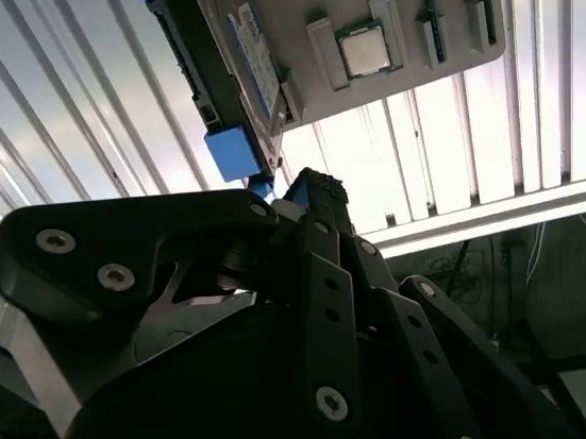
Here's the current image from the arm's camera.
Which one is less deep in the scene, pixel (378, 238) or pixel (200, 108)? -> Pixel (200, 108).
Which one is less deep in the scene, pixel (572, 71) or pixel (69, 237)? -> Pixel (69, 237).
Which one is less deep in the scene, pixel (512, 201) or pixel (407, 46)? -> Pixel (407, 46).
I want to know how far pixel (572, 71) is from pixel (512, 201). -> 11.9 cm.
Depth reading at pixel (385, 132)? -> 36.7 cm.
Could you work out the distance between pixel (407, 46) and pixel (378, 238)? -> 18.4 cm.
Quick check: how far is pixel (385, 132) from pixel (200, 108)? -> 20.7 cm.
